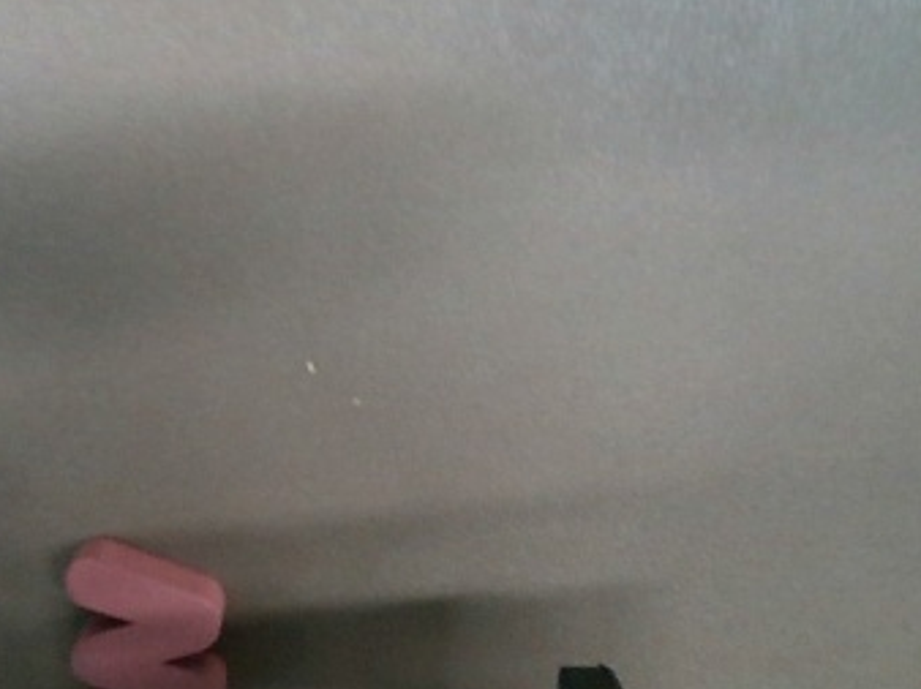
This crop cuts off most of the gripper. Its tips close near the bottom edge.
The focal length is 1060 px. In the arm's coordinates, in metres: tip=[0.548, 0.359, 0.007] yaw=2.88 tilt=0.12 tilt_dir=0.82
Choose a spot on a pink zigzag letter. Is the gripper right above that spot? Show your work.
Pink zigzag letter: at (153, 671)
Spot straight below the gripper: (258, 641)
Offset right in the image ≈ -0.017 m
Offset up in the image ≈ -0.002 m
Image right, in the arm's axes = (cos(yaw), sin(yaw)) = (cos(2.88), sin(2.88)) = (-0.966, 0.259)
Image up, in the arm's axes = (-sin(yaw), cos(yaw)) = (-0.259, -0.966)
Move = offset right × image right + offset up × image up = -0.017 × (-0.966, 0.259) + (-0.002) × (-0.259, -0.966) = (0.017, -0.002) m
Goal = tip + move = (0.548, 0.359) + (0.017, -0.002) = (0.565, 0.357) m
Length of the move = √(0.017² + (-0.002)²) = 0.017 m
Lined up (within 0.02 m)? 0.017 < 0.02, so yes
